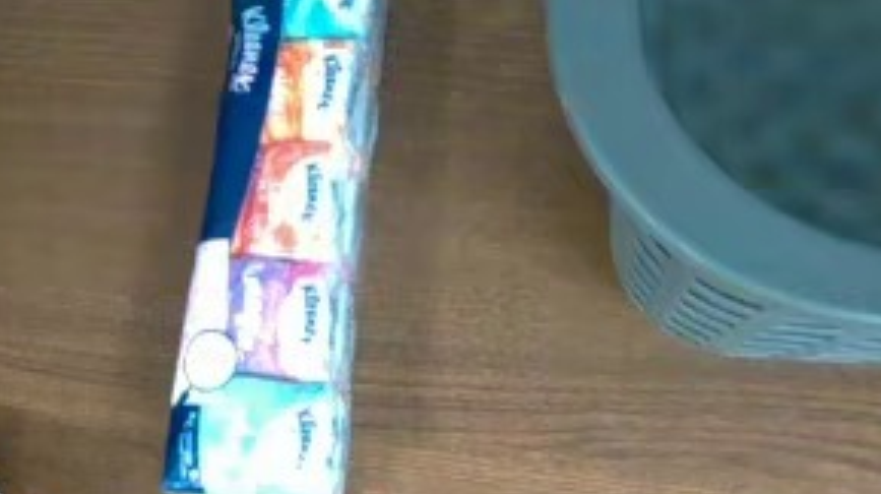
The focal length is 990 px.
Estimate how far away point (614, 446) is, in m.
0.458
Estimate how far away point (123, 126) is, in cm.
54.1
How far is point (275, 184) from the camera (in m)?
0.453
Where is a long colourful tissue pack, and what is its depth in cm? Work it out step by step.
Pixel: (263, 385)
Endpoints: (205, 216), (360, 230)
Size in pixels = sqrt((360 - 205)^2 + (230 - 216)^2) = 156 px
True size ≈ 7.1 cm
Depth = focal length * true size / size in pixels = 990 * 7.1 / 156 = 45.1 cm
